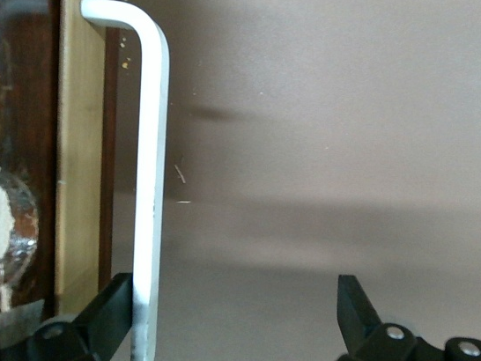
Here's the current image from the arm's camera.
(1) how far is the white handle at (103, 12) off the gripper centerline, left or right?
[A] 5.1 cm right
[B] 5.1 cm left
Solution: [B]
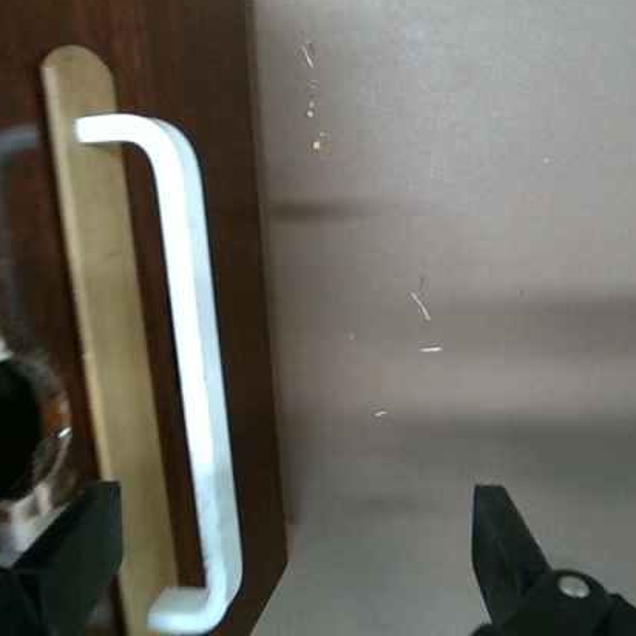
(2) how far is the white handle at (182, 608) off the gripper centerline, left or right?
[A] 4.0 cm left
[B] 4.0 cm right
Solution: [A]
